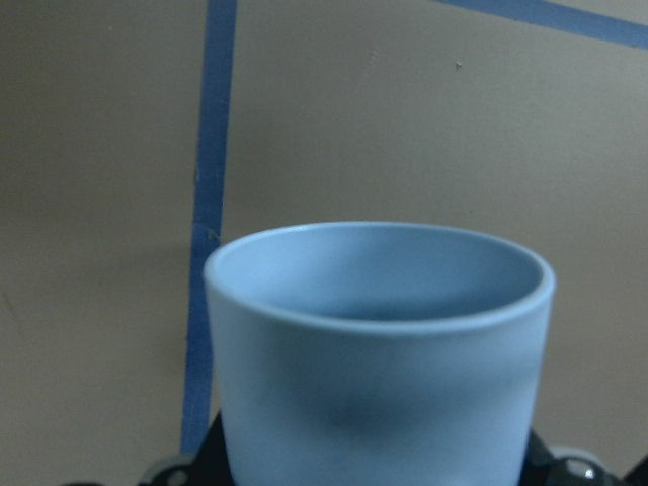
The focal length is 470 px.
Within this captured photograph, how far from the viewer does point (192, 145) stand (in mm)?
162

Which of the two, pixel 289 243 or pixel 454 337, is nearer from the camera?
pixel 454 337

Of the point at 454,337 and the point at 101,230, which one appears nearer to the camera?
the point at 454,337

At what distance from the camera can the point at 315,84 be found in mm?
171

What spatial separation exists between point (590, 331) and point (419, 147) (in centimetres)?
12.5

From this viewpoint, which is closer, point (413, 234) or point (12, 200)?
point (12, 200)

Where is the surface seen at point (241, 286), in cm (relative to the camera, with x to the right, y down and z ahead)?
(-2.8, 1.4, 15.8)

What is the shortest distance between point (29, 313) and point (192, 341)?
0.054 meters

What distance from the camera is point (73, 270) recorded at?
0.158 m

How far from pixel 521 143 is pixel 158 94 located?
5.68 inches

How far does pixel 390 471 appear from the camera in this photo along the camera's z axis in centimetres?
10.0

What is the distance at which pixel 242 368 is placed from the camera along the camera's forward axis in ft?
0.392

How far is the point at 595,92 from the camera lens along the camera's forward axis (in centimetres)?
20.3

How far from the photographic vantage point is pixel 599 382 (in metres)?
0.229

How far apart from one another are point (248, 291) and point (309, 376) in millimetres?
61

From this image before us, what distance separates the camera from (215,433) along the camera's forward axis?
12.3 centimetres

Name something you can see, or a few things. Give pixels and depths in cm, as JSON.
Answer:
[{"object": "cup", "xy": [380, 354], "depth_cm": 10.1}]

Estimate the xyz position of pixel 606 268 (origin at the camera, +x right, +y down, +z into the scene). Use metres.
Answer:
(0.132, 0.011, 0.220)
